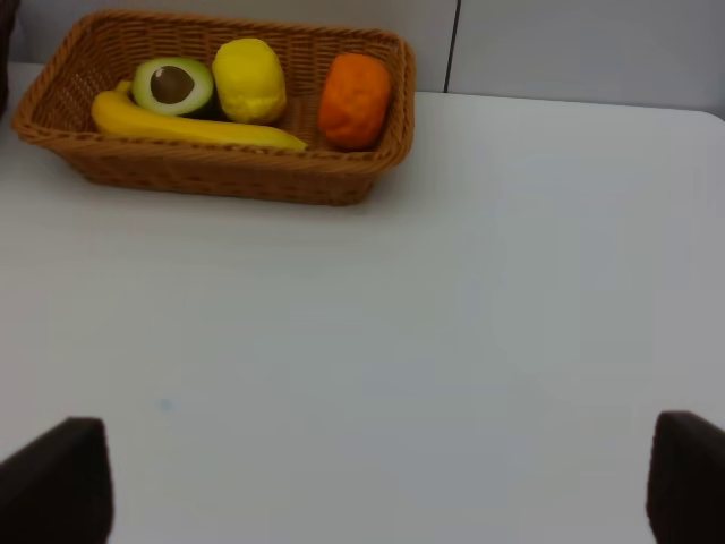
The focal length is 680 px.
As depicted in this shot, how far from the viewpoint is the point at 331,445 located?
411 millimetres

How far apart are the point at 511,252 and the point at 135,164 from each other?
29.5cm

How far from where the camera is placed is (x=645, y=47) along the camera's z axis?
24.97 inches

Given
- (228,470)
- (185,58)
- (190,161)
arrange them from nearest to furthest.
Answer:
(228,470) → (190,161) → (185,58)

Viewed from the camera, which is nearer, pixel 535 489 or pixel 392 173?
pixel 535 489

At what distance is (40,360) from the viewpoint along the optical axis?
0.45 meters

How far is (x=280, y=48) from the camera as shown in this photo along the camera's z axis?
0.62 m

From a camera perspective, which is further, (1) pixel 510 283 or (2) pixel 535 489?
(1) pixel 510 283

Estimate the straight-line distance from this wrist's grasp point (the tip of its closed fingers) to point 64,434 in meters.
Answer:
0.05

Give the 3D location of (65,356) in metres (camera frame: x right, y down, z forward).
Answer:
(-0.193, 0.052, 0.448)

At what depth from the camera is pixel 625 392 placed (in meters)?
0.45

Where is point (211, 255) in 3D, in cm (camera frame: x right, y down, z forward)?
(-11.4, -1.5, 51.6)

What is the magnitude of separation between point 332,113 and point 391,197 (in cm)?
8.4

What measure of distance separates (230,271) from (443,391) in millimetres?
181

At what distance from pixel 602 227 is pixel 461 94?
211 millimetres

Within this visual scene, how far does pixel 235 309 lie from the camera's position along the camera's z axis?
0.48 metres

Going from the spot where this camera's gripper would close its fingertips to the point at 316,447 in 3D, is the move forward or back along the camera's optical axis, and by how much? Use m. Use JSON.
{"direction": "forward", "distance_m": 0.291}

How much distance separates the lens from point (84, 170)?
0.53 metres

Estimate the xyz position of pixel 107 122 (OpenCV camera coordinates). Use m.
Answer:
(-0.202, -0.121, 0.545)

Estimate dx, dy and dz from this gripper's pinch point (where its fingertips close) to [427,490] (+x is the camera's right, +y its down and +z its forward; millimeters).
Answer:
(33, 93, 275)

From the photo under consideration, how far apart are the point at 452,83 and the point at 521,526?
17.23 inches

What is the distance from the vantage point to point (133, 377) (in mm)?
439

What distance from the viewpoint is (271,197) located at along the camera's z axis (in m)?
0.55

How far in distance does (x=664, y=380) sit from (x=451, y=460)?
15.9 centimetres

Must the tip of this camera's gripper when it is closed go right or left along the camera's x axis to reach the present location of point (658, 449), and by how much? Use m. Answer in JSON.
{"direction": "right", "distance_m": 0.045}

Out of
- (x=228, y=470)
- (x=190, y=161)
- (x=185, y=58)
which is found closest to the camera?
(x=228, y=470)

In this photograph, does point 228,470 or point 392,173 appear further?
point 392,173
